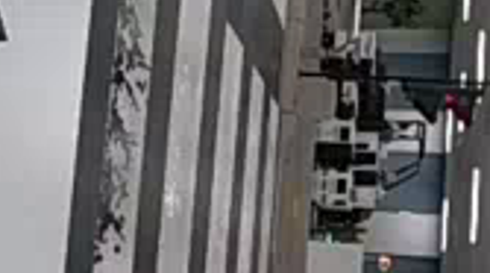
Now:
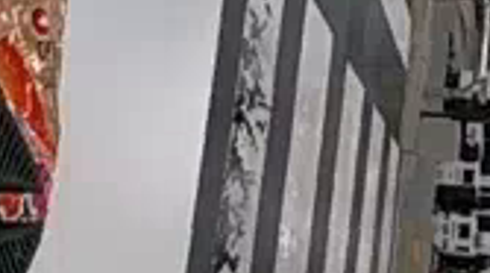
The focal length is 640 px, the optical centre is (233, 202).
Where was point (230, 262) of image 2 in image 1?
[115, 223]
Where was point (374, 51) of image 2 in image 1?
[252, 12]
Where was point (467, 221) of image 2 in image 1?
[344, 177]
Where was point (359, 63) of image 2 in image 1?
[238, 24]
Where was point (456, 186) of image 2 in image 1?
[333, 143]
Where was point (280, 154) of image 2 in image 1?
[161, 114]
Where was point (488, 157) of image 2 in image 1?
[362, 114]
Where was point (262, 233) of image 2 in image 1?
[146, 193]
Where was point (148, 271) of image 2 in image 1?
[30, 229]
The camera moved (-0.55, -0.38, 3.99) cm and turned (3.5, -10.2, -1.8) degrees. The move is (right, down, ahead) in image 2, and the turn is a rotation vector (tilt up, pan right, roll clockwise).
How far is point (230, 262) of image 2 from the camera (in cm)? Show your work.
Match in image 1: (115, 223)
Lens distortion: small
Without the rotation = (115, 223) rotated by (-3.5, 10.2, 1.8) degrees = (229, 260)
Shift in y = 260 − 262 = -2 px, too small to triangulate
Depth ≈ 262.7 cm
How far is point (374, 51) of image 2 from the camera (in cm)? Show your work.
Match in image 1: (252, 12)
Lens distortion: small
Without the rotation = (252, 12) rotated by (-3.5, 10.2, 1.8) degrees = (372, 53)
Shift in x = 372 − 374 = -2 px, too small to triangulate
Depth ≈ 498.4 cm
